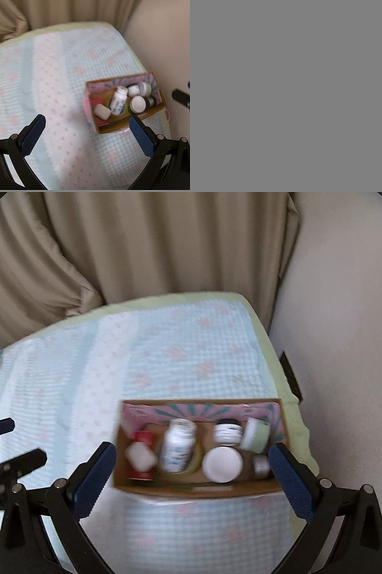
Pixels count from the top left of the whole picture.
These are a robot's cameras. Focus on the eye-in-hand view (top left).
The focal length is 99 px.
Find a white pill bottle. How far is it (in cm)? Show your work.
Position in the image: (118, 102)
Opposite edges: (113, 114), (125, 87)
Apparent size = √((125 − 113)² + (114 − 87)²) = 30 px
Real size ≈ 10.5 cm
Distance from the camera = focal length × real size / apparent size = 99 × 10.5 / 30 = 34.6 cm
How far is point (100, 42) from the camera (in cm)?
52.1
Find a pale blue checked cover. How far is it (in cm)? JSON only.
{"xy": [39, 85], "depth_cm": 39.3}
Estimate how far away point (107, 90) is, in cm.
39.9
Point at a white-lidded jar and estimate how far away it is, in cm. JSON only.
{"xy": [137, 104], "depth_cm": 34.4}
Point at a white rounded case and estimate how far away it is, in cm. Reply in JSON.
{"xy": [102, 112], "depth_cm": 31.8}
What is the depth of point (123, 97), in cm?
31.9
